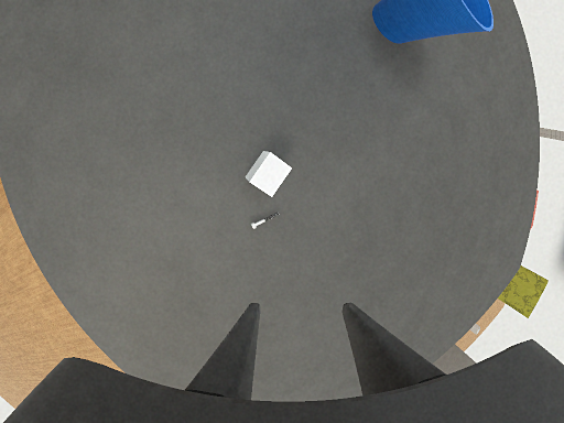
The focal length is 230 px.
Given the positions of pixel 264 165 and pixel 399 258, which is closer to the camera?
pixel 264 165

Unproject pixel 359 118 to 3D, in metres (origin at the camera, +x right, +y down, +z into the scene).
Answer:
(0.071, -0.085, 0.194)

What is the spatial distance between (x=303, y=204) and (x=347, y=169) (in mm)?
52

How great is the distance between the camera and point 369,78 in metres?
0.185

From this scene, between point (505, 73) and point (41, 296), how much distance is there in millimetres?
2050

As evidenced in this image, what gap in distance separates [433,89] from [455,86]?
2.25 inches

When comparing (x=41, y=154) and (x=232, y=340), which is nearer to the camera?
(x=232, y=340)

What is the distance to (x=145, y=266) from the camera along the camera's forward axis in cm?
17.6

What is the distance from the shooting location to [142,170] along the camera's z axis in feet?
0.508

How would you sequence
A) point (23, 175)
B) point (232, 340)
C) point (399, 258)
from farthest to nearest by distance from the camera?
point (399, 258) > point (23, 175) > point (232, 340)

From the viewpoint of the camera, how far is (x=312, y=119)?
182mm

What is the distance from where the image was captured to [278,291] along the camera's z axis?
0.726ft

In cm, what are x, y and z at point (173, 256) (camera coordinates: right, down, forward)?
(-9.2, 3.8, 18.1)

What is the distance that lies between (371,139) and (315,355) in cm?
27.5

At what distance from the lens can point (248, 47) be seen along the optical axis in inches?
5.91

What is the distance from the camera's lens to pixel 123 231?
0.533 ft

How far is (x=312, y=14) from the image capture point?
15.3 cm
